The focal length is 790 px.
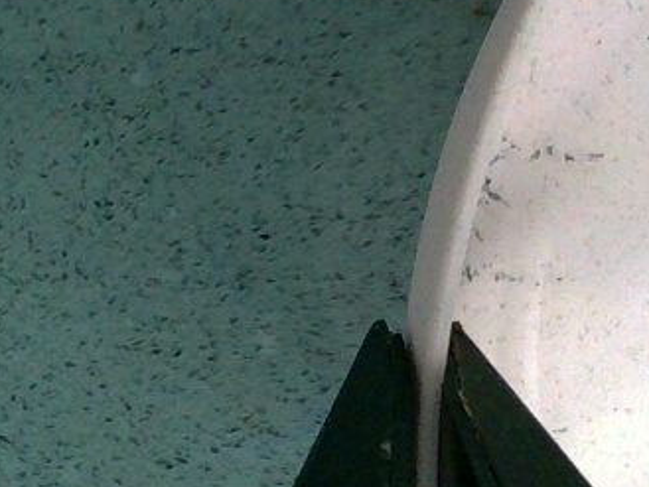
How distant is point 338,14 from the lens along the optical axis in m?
0.219

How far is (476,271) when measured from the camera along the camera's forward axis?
4.39 inches

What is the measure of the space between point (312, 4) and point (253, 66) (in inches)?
0.95

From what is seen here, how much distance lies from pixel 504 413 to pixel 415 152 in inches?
5.81

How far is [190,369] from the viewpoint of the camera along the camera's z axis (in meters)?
0.225

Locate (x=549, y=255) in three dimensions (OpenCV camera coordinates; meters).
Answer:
(0.033, 0.002, 0.117)

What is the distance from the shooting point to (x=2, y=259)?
0.722 ft

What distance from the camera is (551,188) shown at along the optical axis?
0.377 ft

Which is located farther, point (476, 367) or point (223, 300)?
point (223, 300)

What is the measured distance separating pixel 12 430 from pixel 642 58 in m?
0.190

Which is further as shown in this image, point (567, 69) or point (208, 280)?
point (208, 280)

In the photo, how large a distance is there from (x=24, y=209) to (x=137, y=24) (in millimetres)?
60

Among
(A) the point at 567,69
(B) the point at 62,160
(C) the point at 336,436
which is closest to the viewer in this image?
(C) the point at 336,436

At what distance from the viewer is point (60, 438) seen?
0.225 metres

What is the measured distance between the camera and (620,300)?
12.4 cm

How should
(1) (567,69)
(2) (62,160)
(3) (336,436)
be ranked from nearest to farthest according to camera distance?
(3) (336,436) → (1) (567,69) → (2) (62,160)

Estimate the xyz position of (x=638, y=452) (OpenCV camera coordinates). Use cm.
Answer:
(5.1, 3.4, 13.0)

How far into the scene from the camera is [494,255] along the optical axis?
0.370ft

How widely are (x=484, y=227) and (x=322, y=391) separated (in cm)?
12.6

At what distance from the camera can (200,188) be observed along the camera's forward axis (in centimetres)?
22.1

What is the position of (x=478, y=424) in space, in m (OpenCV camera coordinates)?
(0.015, 0.018, 0.080)

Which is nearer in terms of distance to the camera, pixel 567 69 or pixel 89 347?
pixel 567 69

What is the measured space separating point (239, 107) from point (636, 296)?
12.9 centimetres
